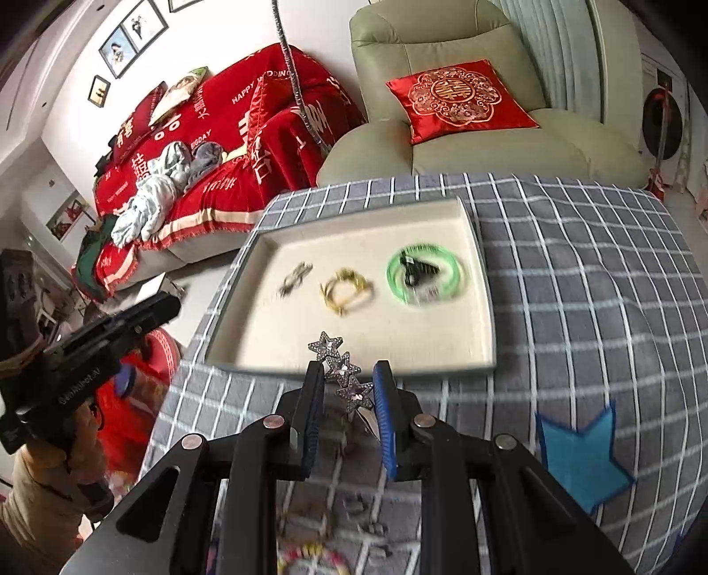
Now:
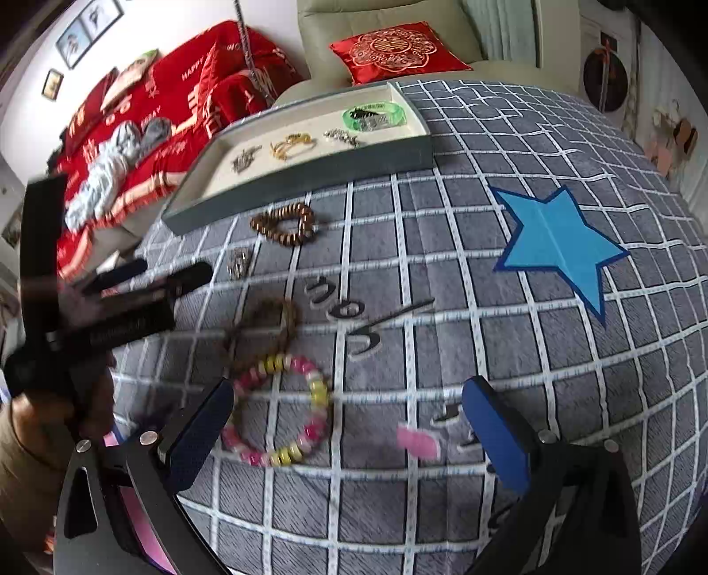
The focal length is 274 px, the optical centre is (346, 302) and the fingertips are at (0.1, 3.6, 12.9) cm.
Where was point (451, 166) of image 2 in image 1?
[507, 374]
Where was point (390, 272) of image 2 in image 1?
[414, 509]
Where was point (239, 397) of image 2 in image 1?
[286, 562]
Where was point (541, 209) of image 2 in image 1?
[574, 446]
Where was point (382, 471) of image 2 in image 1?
out of view
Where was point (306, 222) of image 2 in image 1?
[351, 432]
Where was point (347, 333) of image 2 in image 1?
[370, 545]
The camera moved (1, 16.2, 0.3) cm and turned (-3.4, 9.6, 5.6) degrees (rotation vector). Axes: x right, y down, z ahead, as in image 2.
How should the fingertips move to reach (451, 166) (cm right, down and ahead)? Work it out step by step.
Match in image 1: (507, 374)
Lens distortion: too large to triangulate
Depth by eye ≈ 21.2 cm
Right of the camera ≈ 9.4 cm
Down from the camera ≈ -12.3 cm
From the fingertips = (right, down, depth) - fingertips = (9.4, -12.3, 21.2) - (0.1, 3.6, 12.9) = (9.3, -15.9, 8.3) cm
Is that point where the fingertips would close? no
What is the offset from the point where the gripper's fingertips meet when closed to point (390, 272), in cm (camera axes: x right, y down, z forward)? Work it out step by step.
Match in image 1: (414, 509)
Lens distortion: too large to triangulate
Depth by eye ≈ 17.3 cm
Right of the camera = (x - centre x) × depth / focal length = (390 - 346) × 17.3 / 274 = 2.8 cm
Down from the camera = (y - centre y) × depth / focal length = (272 - 302) × 17.3 / 274 = -1.9 cm
From the fingertips = (right, down, depth) - fingertips = (2.8, -1.9, 17.3) - (0.1, 3.6, 12.9) = (2.7, -5.5, 4.4) cm
Is that point where the fingertips would close? no
